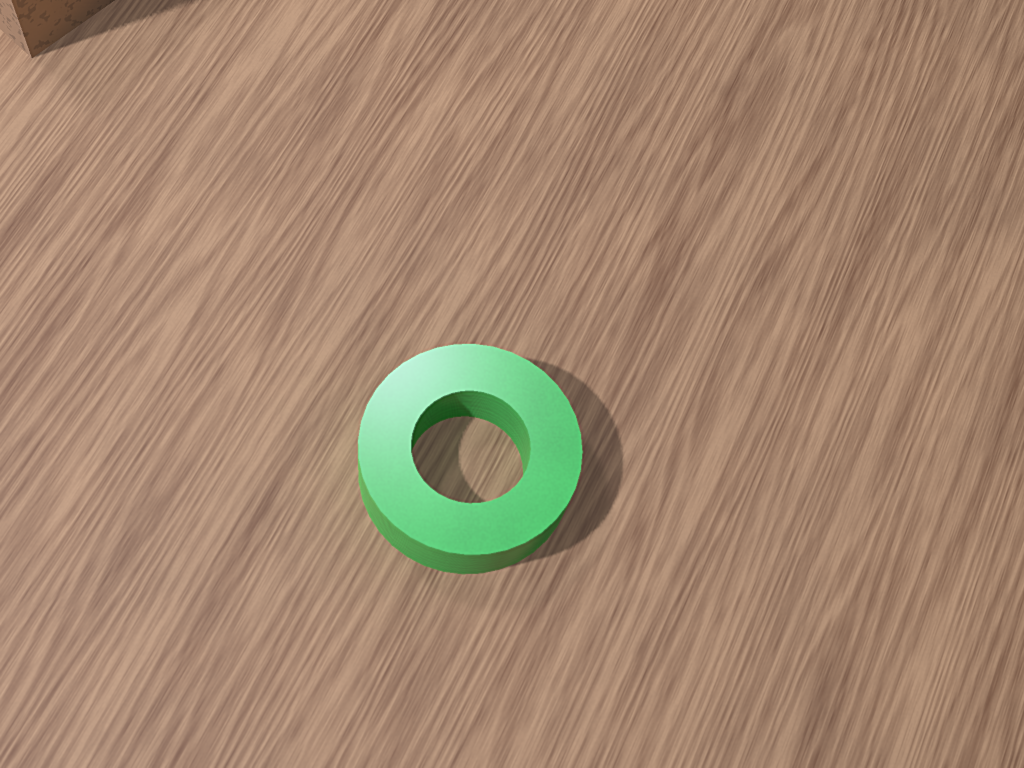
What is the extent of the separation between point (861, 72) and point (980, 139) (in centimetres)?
4.4

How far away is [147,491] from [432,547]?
0.265 ft

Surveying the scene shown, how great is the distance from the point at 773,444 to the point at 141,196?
0.20 metres

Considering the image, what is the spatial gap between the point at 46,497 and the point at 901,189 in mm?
272

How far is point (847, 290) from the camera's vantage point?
42.0 centimetres

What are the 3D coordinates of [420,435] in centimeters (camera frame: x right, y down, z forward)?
(-2.6, 1.4, 38.7)

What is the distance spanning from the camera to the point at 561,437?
371 millimetres

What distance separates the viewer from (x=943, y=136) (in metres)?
0.45

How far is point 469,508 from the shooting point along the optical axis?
36.1 centimetres

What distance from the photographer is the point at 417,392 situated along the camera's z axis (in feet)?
1.22

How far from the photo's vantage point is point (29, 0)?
0.40 meters

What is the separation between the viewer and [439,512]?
1.180 ft

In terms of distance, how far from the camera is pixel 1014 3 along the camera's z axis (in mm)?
472

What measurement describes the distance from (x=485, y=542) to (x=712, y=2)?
0.684 ft

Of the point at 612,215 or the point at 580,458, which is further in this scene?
the point at 612,215

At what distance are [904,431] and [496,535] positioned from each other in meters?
0.13

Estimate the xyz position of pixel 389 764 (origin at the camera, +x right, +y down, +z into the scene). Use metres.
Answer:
(-0.031, 0.097, 0.352)

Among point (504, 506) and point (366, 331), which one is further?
point (366, 331)

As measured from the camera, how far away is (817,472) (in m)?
0.40

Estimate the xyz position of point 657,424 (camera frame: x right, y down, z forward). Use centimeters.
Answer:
(4.2, 1.2, 39.7)

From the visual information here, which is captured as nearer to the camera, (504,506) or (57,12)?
(504,506)
